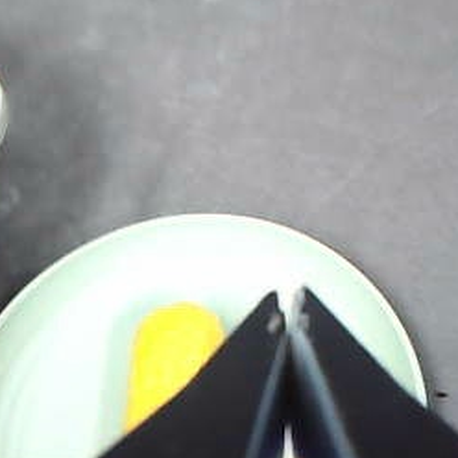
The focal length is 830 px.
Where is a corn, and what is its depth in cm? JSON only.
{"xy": [168, 359], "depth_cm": 35.2}
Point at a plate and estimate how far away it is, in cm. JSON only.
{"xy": [52, 392], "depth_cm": 38.0}
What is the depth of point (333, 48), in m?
0.538
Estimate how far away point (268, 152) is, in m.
0.481
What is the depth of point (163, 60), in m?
0.530
